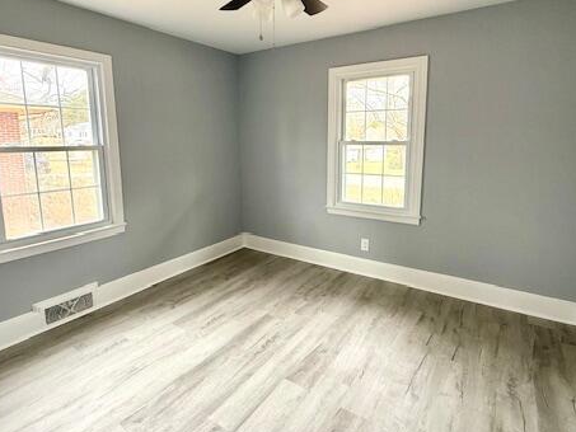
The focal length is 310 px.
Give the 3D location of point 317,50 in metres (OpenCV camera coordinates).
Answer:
(0.32, -1.78, 3.11)

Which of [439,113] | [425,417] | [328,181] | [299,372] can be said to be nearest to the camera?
[425,417]

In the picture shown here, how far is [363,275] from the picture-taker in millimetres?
3350

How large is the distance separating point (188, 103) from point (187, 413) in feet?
8.95

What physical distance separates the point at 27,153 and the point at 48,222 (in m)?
0.54

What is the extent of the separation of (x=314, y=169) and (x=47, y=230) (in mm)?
2440

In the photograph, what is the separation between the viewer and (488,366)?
2.05 m

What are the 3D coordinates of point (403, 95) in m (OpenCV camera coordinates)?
(1.10, -1.15, 2.80)

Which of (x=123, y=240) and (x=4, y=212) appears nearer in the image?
(x=4, y=212)

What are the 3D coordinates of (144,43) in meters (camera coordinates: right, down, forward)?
(-1.33, -1.62, 2.75)

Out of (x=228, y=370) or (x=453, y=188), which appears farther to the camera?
(x=453, y=188)

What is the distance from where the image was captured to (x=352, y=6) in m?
2.26

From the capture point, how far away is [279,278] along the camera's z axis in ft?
10.9

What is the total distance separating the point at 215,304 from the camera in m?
2.84

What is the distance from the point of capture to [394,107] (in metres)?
2.87

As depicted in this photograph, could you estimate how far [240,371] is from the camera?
6.75ft

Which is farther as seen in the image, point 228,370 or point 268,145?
point 268,145

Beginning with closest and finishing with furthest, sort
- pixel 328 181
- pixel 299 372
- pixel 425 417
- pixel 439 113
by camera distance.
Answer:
1. pixel 425 417
2. pixel 299 372
3. pixel 439 113
4. pixel 328 181

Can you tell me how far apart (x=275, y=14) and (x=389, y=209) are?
206 cm

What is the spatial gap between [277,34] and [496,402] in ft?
10.9

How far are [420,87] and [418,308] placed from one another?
1.93 meters

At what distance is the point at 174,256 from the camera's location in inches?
134

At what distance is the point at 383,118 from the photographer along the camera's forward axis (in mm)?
2953
